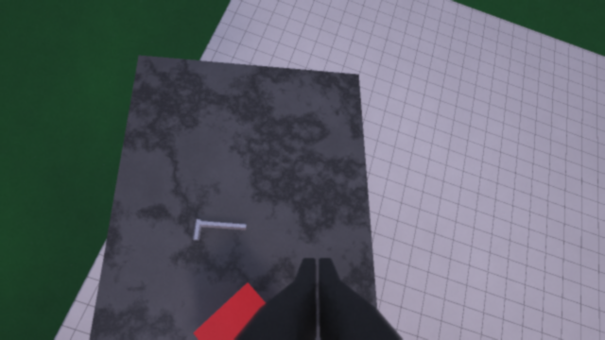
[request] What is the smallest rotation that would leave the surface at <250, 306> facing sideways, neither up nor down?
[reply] Approximately 90°
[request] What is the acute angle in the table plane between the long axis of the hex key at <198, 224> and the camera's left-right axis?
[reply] Approximately 2°
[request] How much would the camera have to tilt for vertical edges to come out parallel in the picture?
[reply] Approximately 66°
